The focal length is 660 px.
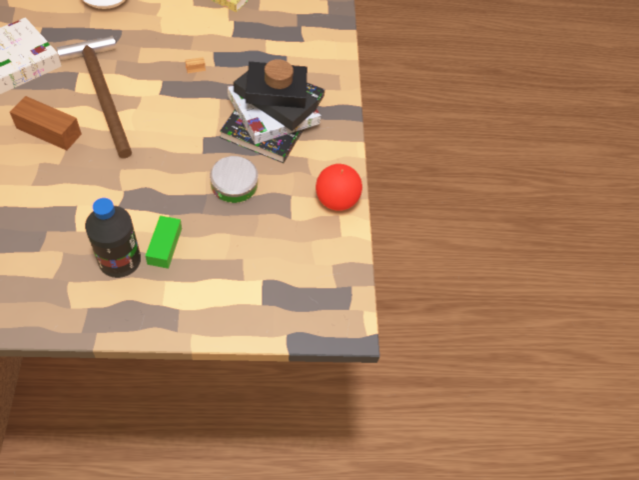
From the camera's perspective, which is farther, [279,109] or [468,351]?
[468,351]

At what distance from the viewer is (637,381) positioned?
6.670 ft

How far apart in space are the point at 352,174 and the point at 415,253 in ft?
3.584

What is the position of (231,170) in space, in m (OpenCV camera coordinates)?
(-0.157, -0.123, 1.179)

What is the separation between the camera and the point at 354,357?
3.472ft

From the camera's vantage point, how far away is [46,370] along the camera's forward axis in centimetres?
187.5

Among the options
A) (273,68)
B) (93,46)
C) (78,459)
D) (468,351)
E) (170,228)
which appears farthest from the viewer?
(468,351)

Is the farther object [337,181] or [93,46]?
[93,46]

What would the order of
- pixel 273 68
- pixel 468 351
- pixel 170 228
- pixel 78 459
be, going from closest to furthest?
1. pixel 170 228
2. pixel 273 68
3. pixel 78 459
4. pixel 468 351

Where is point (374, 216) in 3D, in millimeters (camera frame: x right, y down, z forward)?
(189, -80, 2265)

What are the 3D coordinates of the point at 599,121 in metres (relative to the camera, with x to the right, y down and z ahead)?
(1.099, -0.464, 2.610)

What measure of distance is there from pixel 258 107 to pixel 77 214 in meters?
0.378

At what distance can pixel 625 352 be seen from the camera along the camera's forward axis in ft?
6.830

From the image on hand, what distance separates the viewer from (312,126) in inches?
51.12

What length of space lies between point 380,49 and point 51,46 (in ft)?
5.436

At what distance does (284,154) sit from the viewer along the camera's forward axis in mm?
1230

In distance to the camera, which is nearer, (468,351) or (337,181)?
(337,181)

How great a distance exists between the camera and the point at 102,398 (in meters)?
1.849

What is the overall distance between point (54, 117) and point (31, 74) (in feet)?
0.517

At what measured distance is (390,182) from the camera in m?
2.349

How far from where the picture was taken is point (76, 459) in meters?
1.757

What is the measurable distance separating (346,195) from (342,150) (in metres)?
0.162

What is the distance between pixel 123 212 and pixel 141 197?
0.544 ft
